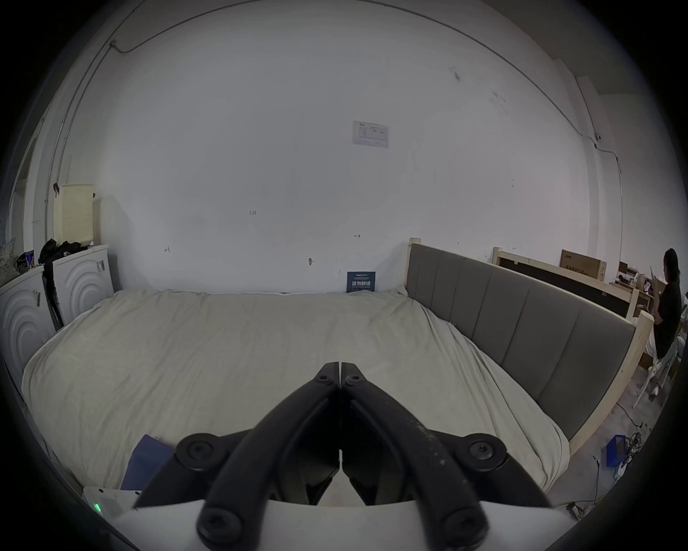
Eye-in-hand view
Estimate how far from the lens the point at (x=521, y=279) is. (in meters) 0.423 metres
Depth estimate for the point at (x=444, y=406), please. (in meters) 0.387 metres
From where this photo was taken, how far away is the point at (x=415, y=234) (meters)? 1.237 metres
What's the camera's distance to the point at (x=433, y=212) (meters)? 1.216 metres
